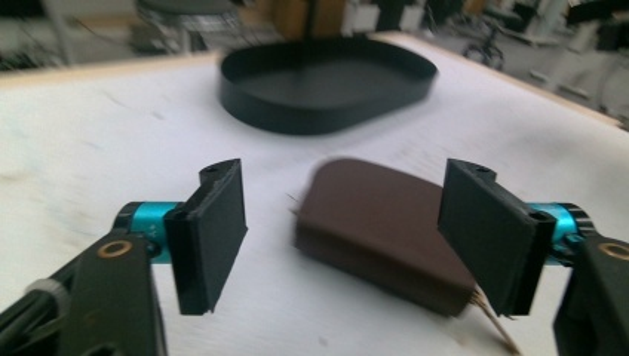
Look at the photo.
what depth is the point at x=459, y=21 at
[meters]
About 3.586 metres.
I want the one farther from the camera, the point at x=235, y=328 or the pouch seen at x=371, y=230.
The pouch seen at x=371, y=230.
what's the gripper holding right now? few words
nothing, jaws are open
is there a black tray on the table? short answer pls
yes, towards the back
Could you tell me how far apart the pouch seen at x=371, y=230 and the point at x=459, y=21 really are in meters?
About 4.163 metres.
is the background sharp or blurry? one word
blurry
